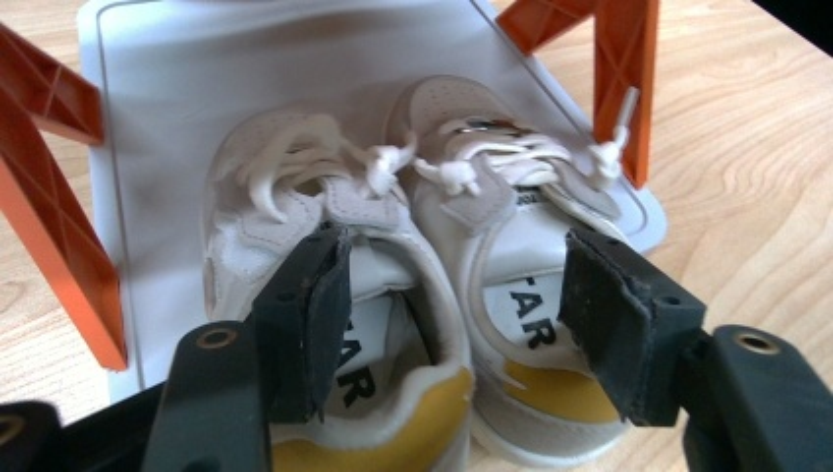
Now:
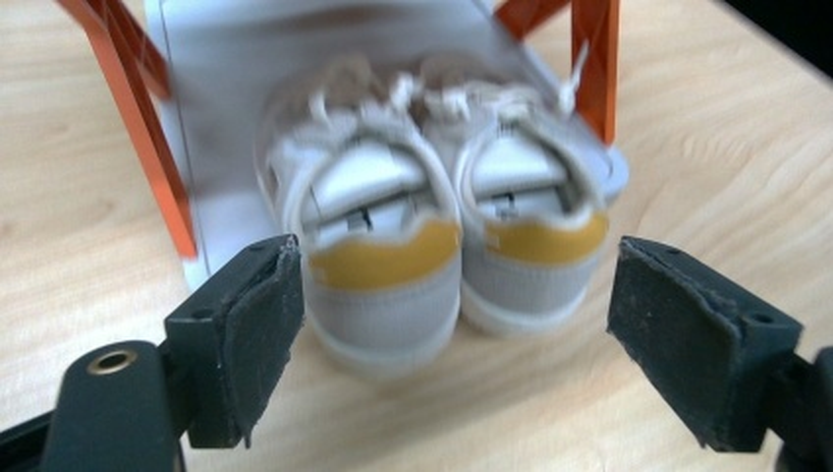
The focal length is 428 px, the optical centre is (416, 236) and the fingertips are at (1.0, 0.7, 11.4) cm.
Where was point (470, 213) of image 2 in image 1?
[482, 334]
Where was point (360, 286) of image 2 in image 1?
out of view
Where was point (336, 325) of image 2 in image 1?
out of view
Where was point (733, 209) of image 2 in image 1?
[790, 259]
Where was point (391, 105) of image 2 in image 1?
[369, 185]
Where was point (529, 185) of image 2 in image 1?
[554, 269]
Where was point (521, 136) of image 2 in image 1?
[545, 203]
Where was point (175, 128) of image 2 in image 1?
[108, 184]
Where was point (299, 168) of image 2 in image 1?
[242, 282]
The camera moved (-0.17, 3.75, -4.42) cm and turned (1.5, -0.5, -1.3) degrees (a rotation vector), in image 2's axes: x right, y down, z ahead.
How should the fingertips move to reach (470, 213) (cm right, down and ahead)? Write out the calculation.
Same point in image 1: (482, 334)
Lens distortion: small
Without the rotation = (482, 334) rotated by (-1.5, 0.5, 1.3) degrees = (484, 348)
Disparity in y = 348 − 213 = 135 px
Pixels from centre = 348 − 236 = 112 px
Depth = (focal length × move down − pixels from centre × move ahead) / disparity = (428 × 3.75 − 112 × (-4.42)) / 135 = (1605 − (-495.04)) / 135 = 2100.04 / 135 = 15.6 cm
Right of the camera = (x − centre x) × depth / focal length = (470 − 416) × 15.6 / 428 = 2.0 cm
Down from the camera = (y − centre y) × depth / focal length = (213 − 236) × 15.6 / 428 = -0.8 cm
From the fingertips = (right, down, depth) − fingertips = (2.0, -0.8, 15.6) − (1.0, 0.7, 11.4) = (1.0, -1.5, 4.2) cm
Would closing now pinch that exact spot? no
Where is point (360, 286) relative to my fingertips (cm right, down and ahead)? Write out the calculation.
Same point in image 1: out of view, so can't triangulate
Estimated depth ≈ 12.4 cm
Right of the camera = (x − centre x) × depth / focal length = (360 − 416) × 12.4 / 428 = -1.6 cm
Down from the camera = (y − centre y) × depth / focal length = (286 − 236) × 12.4 / 428 = 1.4 cm
From the fingertips = (right, down, depth) − fingertips = (-1.6, 1.4, 12.4) − (1.0, 0.7, 11.4) = (-2.6, 0.7, 1.0) cm
Would closing now pinch that exact spot? maybe
